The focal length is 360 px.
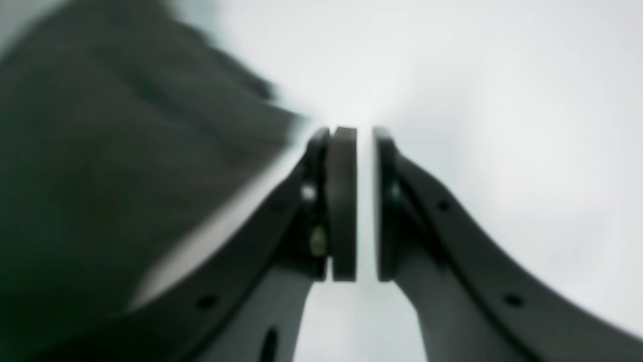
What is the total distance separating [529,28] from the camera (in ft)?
0.804

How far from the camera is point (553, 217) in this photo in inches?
7.93

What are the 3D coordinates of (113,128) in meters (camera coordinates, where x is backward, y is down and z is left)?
(-0.255, -0.035, 0.136)

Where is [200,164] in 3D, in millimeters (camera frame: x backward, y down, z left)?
(-242, -11, 76)

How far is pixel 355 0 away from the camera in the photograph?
27.0 centimetres

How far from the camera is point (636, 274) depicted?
0.609 ft

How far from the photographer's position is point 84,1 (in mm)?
295

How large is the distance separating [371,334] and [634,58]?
258mm

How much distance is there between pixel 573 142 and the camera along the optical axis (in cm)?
21.5

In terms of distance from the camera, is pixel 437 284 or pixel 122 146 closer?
pixel 437 284

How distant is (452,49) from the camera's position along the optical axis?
0.247 meters

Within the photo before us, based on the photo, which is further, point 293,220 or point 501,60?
point 501,60

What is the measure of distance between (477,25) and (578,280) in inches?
7.19

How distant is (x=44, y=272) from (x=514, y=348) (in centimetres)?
25.8

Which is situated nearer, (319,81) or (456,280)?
(456,280)

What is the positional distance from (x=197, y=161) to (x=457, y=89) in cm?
17.8

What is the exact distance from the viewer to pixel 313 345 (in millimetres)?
195

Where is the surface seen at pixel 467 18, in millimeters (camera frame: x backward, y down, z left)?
(-254, -119, -108)

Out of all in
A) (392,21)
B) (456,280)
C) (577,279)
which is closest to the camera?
(456,280)

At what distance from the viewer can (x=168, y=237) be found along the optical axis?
230mm

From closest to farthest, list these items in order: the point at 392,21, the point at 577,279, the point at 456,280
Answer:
the point at 456,280 → the point at 577,279 → the point at 392,21

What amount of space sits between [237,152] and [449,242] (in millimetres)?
191

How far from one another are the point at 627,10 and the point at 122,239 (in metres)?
0.380
